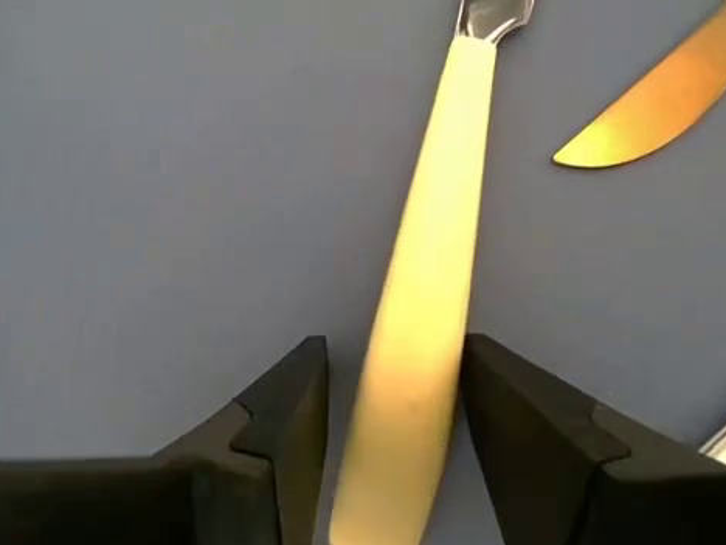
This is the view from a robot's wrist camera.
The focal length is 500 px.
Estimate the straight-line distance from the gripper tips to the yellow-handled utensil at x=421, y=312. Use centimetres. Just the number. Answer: 1.8
